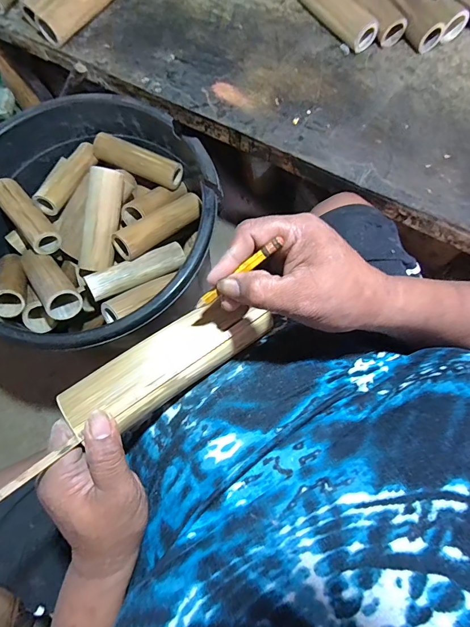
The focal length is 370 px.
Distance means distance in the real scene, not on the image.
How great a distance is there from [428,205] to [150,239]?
473 mm

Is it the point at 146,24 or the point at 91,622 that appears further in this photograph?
the point at 146,24

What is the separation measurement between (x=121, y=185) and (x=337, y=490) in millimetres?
614

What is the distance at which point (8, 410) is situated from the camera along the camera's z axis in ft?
3.729

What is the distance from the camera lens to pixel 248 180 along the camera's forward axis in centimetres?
118.5

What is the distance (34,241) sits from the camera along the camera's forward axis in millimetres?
654

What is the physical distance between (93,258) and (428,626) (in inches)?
25.40

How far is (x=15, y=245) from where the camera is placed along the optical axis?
28.73 inches

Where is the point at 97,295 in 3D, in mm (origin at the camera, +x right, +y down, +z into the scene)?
(-235, -31, 627)

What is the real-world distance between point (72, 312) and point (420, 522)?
59.6 centimetres

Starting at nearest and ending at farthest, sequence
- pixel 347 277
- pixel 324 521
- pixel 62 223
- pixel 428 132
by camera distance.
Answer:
pixel 324 521 → pixel 347 277 → pixel 428 132 → pixel 62 223

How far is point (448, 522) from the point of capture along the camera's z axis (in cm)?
18.7

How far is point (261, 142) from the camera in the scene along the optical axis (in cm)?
66.3

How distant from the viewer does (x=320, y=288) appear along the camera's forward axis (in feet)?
0.788

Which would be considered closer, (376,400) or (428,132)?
(376,400)

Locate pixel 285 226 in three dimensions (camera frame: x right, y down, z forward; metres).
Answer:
(0.034, -0.059, 0.247)

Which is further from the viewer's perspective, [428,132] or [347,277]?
[428,132]

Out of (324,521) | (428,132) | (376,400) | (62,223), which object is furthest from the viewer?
(62,223)

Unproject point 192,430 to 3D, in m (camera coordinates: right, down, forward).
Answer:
(-0.035, 0.094, 0.296)

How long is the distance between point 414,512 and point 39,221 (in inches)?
28.33

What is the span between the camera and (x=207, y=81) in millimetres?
705

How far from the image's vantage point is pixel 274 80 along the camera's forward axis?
2.303ft

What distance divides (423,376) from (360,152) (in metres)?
0.502
